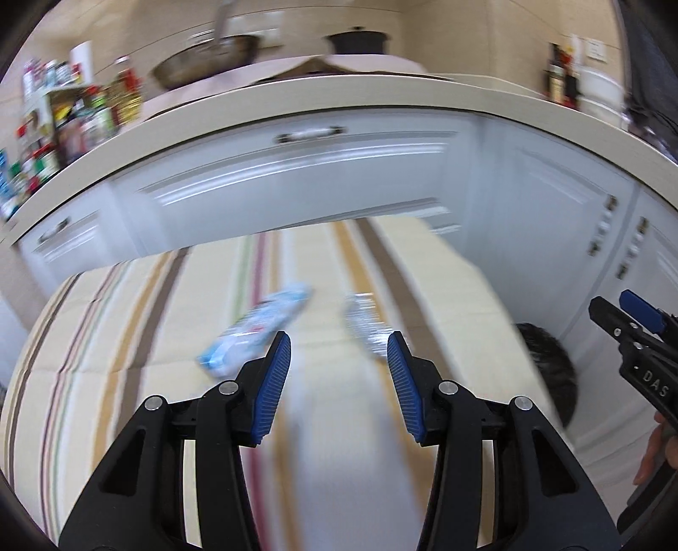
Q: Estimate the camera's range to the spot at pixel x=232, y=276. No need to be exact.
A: ~12 inches
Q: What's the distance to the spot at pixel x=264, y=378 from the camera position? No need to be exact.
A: ~3 inches
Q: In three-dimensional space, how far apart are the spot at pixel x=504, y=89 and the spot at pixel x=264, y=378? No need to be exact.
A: ~33 inches
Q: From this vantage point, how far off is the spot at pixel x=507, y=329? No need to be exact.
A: ~8 inches
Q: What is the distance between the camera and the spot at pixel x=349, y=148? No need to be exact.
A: ~18 inches
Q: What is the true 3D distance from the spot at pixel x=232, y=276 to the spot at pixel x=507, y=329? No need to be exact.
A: ~12 inches
